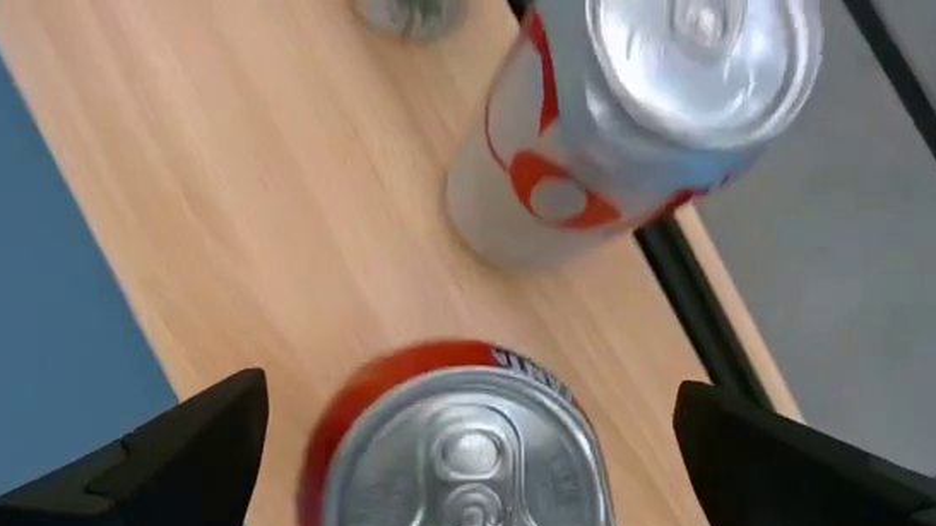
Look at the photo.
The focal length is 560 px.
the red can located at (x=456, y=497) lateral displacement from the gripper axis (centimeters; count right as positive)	-0.5
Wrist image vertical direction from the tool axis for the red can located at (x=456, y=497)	down
